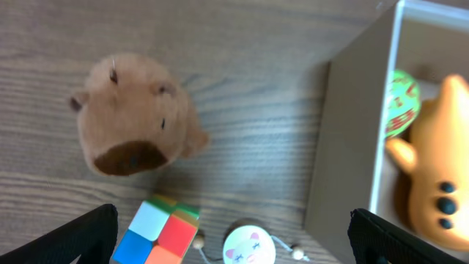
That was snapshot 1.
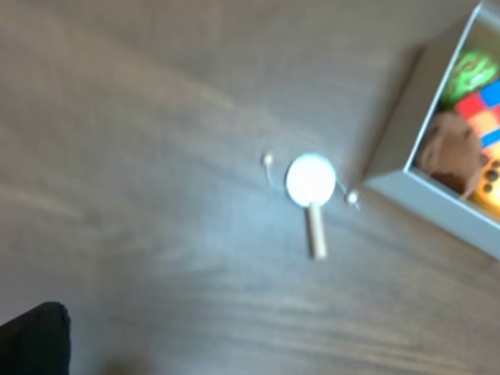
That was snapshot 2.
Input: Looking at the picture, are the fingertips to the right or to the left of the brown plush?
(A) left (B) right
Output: A
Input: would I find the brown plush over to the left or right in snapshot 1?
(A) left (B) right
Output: A
